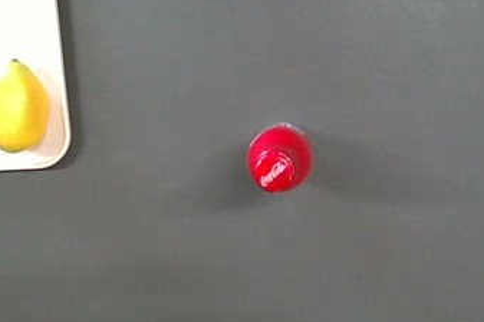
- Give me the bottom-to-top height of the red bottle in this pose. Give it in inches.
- 6.2 in.
